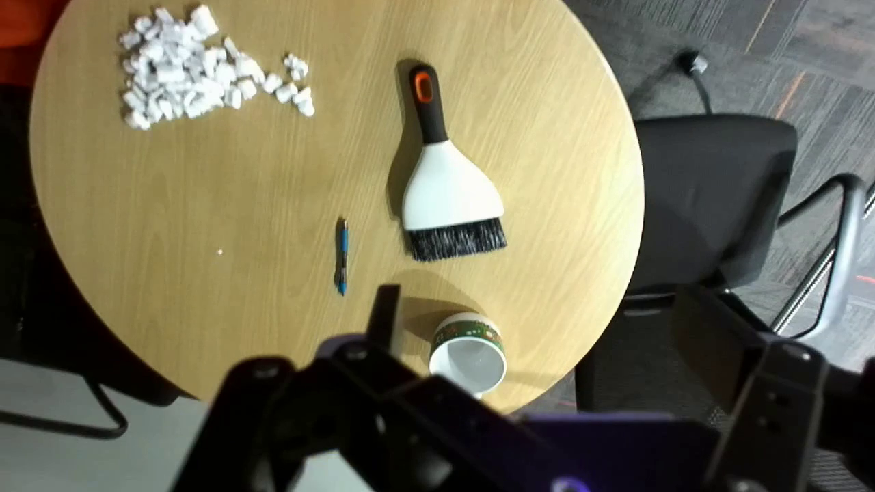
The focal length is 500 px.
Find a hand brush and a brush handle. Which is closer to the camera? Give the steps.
Hand brush: pixel (454, 209), depth ≈ 75.0 cm
Brush handle: pixel (424, 76), depth ≈ 63.9 cm
Depths: 63.9 < 75.0
Closer to the camera: brush handle
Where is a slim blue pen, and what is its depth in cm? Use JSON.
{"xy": [344, 231], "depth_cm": 77.4}
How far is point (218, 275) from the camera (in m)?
0.823
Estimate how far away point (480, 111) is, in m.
0.681
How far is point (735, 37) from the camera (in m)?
1.385
